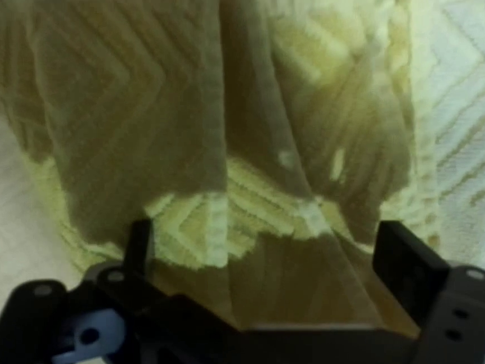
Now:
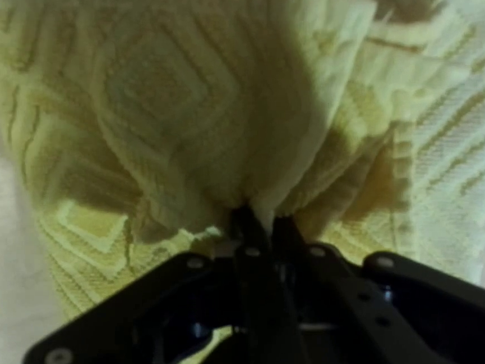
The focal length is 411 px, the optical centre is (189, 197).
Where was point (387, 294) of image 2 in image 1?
on the gripper
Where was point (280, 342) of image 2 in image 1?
on the gripper
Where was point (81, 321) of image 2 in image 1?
on the gripper
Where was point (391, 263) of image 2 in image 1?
on the gripper
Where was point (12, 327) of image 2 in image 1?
out of view
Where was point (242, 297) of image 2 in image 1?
on the gripper
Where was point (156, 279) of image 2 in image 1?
on the gripper
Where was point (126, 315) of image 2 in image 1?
on the gripper
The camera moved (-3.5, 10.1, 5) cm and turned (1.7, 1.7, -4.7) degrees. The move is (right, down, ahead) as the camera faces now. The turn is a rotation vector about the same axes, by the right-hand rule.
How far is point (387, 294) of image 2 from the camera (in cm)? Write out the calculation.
In image 1: it moves with the camera, so can't triangulate
Depth by eye ≈ 11.4 cm
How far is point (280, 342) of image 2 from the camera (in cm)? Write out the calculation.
In image 1: it moves with the camera, so can't triangulate
Depth by eye ≈ 8.1 cm
